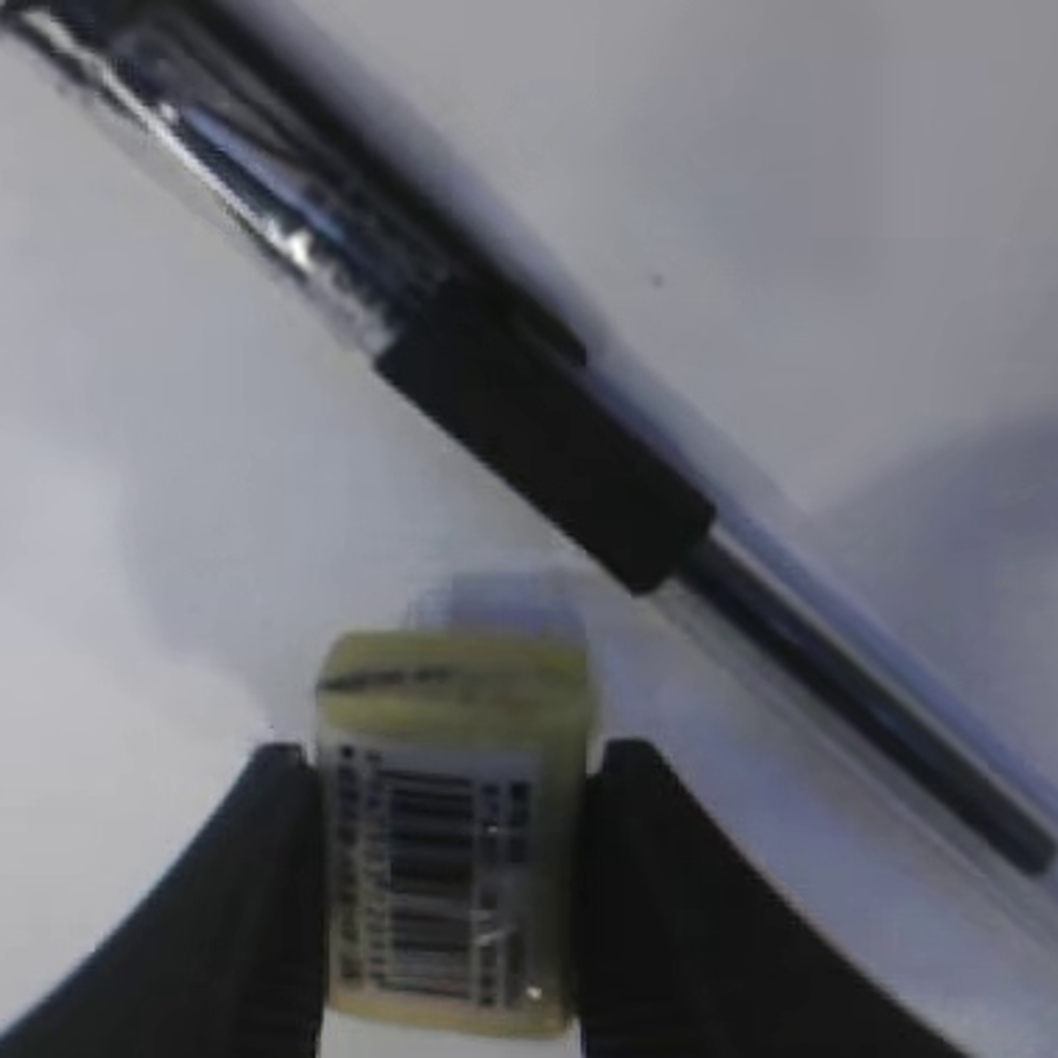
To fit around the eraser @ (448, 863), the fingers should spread 2 cm.
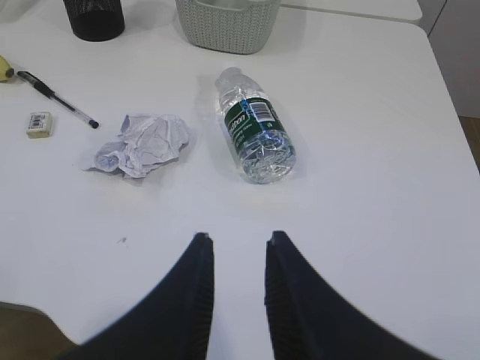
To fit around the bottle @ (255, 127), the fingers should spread 6 cm.
